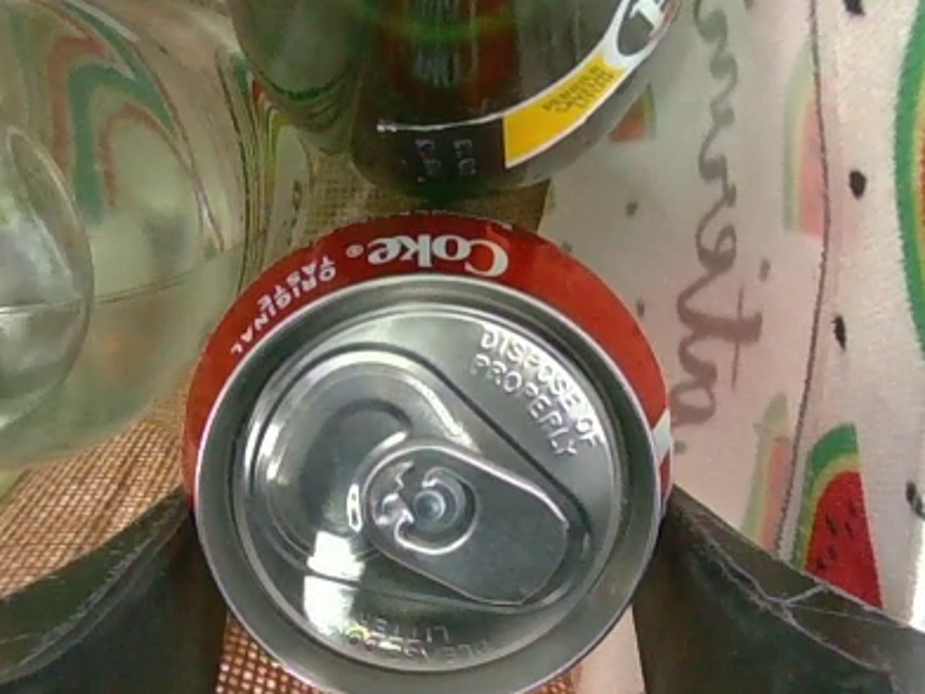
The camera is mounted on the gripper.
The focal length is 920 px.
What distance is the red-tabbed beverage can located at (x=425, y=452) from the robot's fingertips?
36 mm
